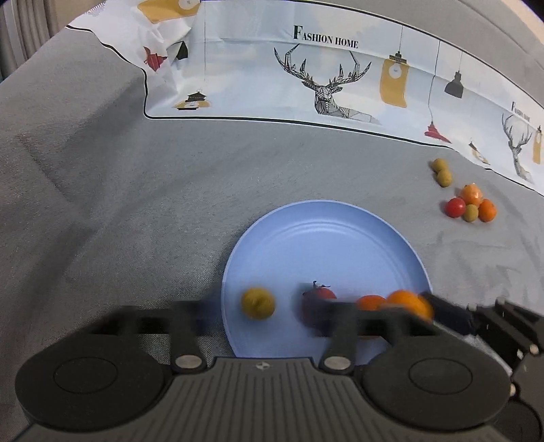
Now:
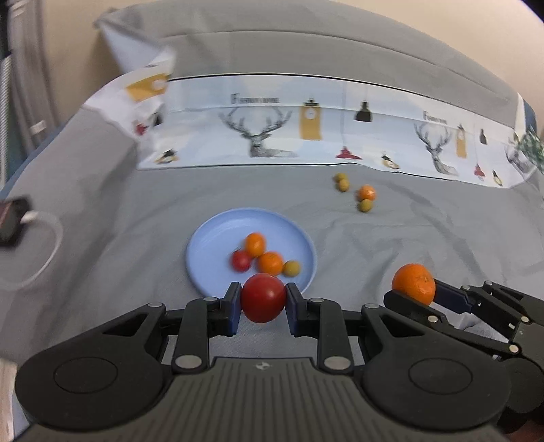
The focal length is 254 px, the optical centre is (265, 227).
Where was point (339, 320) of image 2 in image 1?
on the gripper
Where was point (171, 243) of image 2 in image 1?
[190, 254]
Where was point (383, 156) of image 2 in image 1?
[470, 144]
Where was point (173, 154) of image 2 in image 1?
[204, 98]
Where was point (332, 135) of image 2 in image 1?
[418, 105]
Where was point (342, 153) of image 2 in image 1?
[430, 130]
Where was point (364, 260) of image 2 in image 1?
[474, 301]
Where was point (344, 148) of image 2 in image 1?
[431, 124]
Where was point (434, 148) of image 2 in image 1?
[515, 146]
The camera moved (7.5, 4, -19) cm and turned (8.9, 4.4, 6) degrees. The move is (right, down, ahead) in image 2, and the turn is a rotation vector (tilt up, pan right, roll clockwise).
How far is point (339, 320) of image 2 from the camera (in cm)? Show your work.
Same point in image 1: it moves with the camera, so can't triangulate
Depth ≈ 8.4 cm
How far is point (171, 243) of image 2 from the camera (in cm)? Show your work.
Same point in image 1: (190, 254)
Lens distortion: small
With the camera's turn undone = (190, 254) rotated by (-8.9, -4.4, -6) degrees = (171, 305)
Disparity in y = 305 - 243 = 62 px
Pixels from centre = 305 - 227 = 78 px
Depth = (focal length * move down - pixels from centre * move ahead) / disparity = (254 * 4 - 78 * (-19)) / 62 = (1016 - (-1482)) / 62 = 2498 / 62 = 40.3 cm
